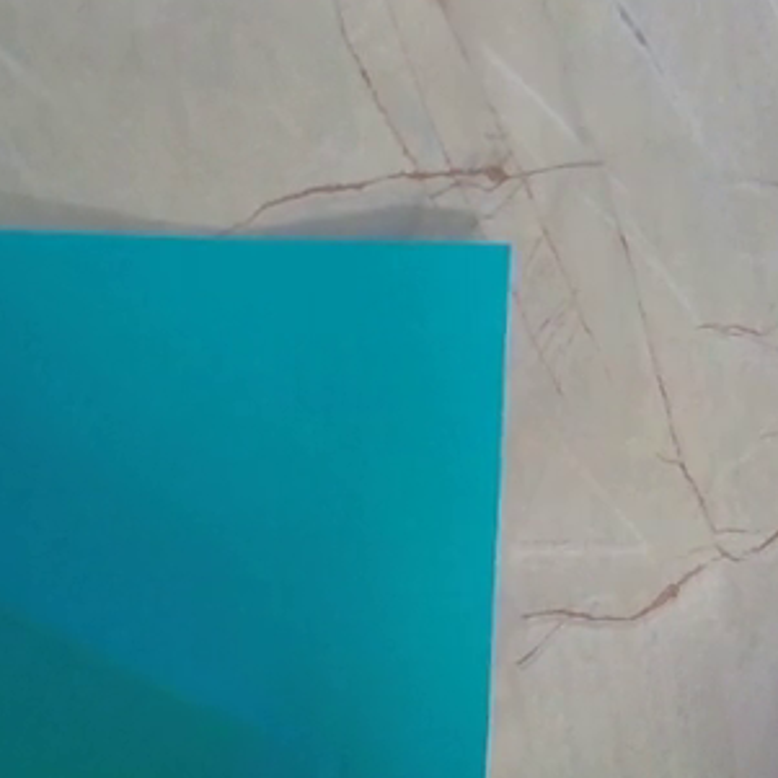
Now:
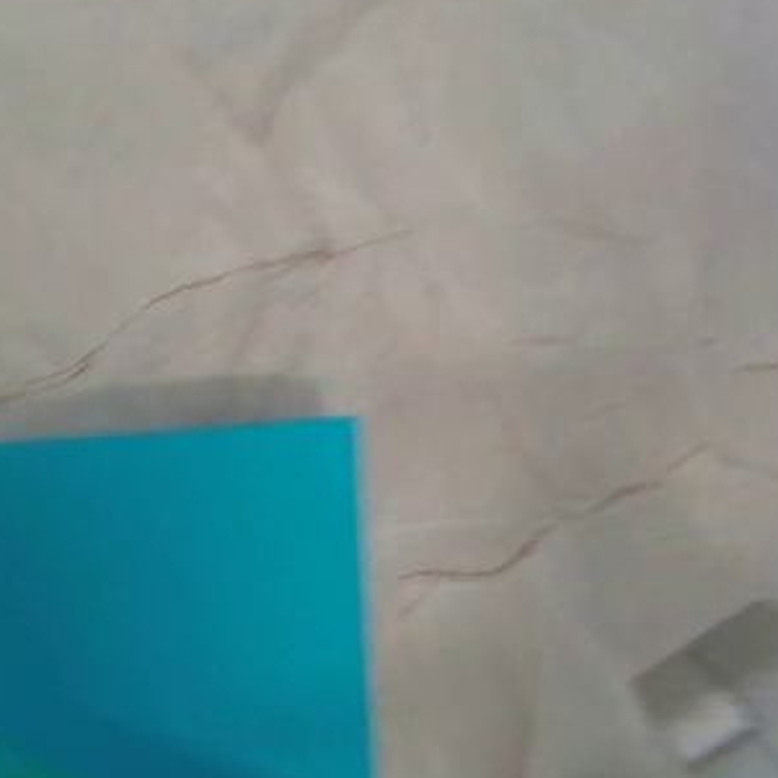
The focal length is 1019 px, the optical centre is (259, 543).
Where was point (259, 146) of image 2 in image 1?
[438, 5]
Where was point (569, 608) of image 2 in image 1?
[707, 670]
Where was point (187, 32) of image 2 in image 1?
out of view
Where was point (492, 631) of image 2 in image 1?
[618, 692]
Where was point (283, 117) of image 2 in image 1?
out of view
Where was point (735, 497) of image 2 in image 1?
out of view
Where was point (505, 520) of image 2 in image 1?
[654, 554]
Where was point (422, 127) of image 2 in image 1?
[641, 21]
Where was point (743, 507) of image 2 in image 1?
out of view
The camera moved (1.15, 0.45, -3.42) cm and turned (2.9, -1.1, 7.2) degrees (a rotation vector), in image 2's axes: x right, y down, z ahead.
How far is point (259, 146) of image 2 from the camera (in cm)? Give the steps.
In image 1: (438, 5)
Lens distortion: small
Without the rotation = (438, 5) rotated by (-2.9, 1.1, -7.2) degrees = (389, 49)
Disparity in x = 389 - 259 = 130 px
Pixels from centre = 389 - 259 = 130 px
Depth = (focal length × move right - pixels from centre × move ahead) / disparity = (1019 × 1.15 - 130 × (-3.42)) / 130 = (1171.85 - (-444.6)) / 130 = 1616.45 / 130 = 12.4 cm
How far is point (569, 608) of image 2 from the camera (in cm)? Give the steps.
In image 1: (707, 670)
Lens distortion: small
Without the rotation = (707, 670) rotated by (-2.9, 1.1, -7.2) degrees = (749, 664)
Disparity in x = 749 - 569 = 180 px
Pixels from centre = 749 - 259 = 490 px
Depth = (focal length × move right - pixels from centre × move ahead) / disparity = (1019 × 1.15 - 490 × (-3.42)) / 180 = (1171.85 - (-1675.8)) / 180 = 2847.65 / 180 = 15.8 cm
